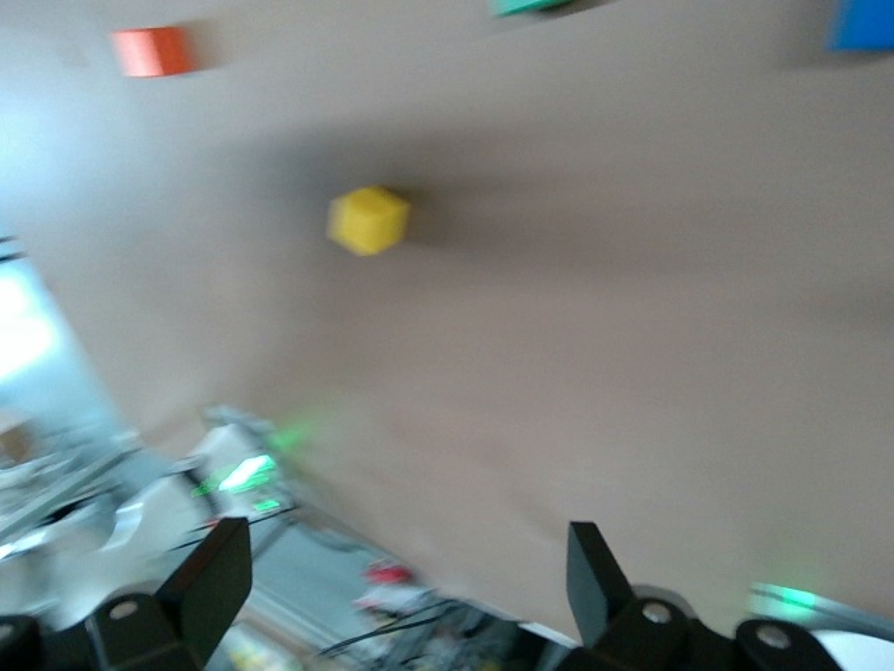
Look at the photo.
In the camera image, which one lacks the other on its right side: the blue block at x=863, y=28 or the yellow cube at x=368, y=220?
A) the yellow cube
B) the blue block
B

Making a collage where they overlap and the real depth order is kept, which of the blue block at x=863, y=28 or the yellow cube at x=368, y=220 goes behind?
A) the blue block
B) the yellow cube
B

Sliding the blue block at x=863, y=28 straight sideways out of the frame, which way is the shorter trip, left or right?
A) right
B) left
A

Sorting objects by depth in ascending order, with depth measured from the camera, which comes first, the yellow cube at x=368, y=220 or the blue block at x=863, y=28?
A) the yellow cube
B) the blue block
B

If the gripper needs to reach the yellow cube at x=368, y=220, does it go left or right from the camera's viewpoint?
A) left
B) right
A

